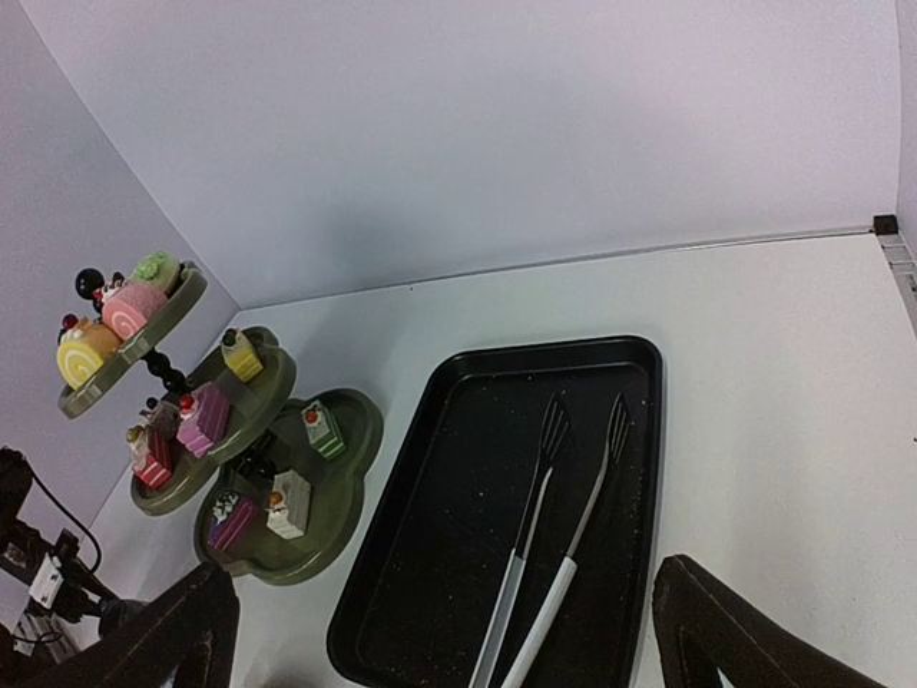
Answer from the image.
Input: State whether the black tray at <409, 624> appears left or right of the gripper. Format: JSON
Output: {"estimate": "left"}
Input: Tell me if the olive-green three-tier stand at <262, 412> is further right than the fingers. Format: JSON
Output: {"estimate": false}
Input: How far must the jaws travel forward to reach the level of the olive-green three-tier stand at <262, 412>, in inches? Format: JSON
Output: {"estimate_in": 11}
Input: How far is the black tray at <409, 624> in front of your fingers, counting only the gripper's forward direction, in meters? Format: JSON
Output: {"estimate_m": 0.16}
